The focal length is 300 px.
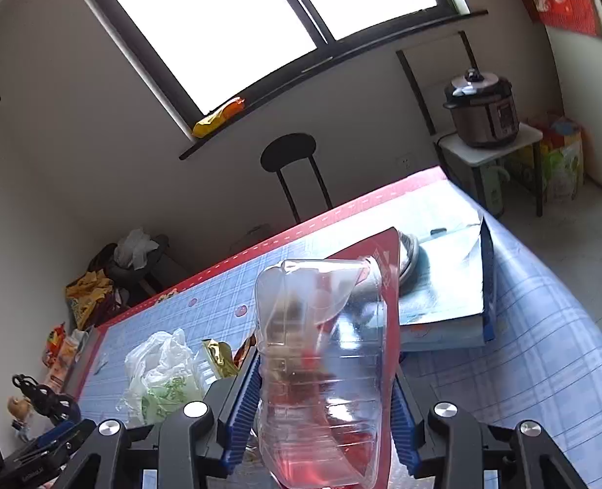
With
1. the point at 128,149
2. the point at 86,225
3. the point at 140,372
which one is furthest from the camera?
the point at 86,225

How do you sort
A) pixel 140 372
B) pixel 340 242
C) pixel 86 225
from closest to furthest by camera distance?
pixel 140 372 → pixel 340 242 → pixel 86 225

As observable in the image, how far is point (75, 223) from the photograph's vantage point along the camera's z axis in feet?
4.500

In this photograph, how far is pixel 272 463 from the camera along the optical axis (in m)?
0.095

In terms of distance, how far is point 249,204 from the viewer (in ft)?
4.716

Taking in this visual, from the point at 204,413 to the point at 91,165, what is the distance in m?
1.637

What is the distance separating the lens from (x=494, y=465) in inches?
1.93

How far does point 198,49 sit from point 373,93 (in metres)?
0.822

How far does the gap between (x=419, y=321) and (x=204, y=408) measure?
0.677 feet

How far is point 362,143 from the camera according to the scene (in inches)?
51.28

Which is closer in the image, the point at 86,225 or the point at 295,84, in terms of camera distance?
the point at 295,84

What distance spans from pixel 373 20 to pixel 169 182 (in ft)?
4.070

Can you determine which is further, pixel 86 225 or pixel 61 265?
pixel 86 225

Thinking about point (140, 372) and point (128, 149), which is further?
point (128, 149)

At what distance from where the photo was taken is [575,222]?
3.091ft

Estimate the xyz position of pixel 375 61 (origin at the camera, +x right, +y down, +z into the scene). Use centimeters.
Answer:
(30.2, -78.9, 108.8)

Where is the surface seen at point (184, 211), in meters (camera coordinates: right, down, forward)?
(-0.580, -0.171, 1.430)

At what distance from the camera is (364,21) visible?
1.107 m

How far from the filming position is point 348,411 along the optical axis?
3.94 inches

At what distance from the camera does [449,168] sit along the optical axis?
1.316 metres

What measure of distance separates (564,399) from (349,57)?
1.292 meters

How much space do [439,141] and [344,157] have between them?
439mm

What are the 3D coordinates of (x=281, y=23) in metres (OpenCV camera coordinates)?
(-0.104, -1.011, 1.103)
